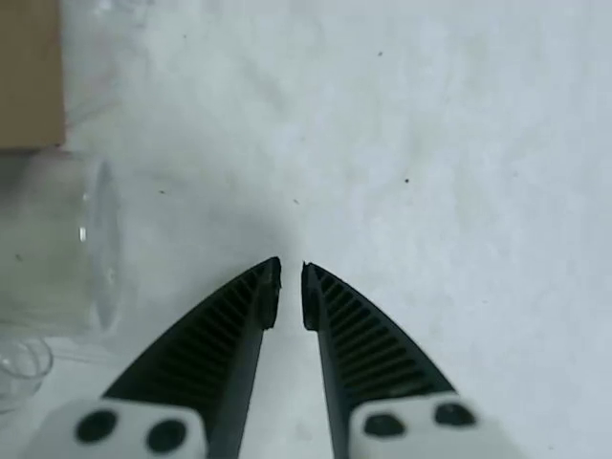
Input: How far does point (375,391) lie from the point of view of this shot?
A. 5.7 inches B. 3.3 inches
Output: B.
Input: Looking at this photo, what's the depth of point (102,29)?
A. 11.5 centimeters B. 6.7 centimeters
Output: A.
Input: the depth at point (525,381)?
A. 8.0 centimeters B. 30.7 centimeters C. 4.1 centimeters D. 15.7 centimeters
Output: D.
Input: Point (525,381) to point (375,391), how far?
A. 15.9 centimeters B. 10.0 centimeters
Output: B.
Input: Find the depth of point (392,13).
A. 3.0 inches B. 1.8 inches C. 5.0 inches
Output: C.
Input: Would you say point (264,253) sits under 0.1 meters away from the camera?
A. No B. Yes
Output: A.
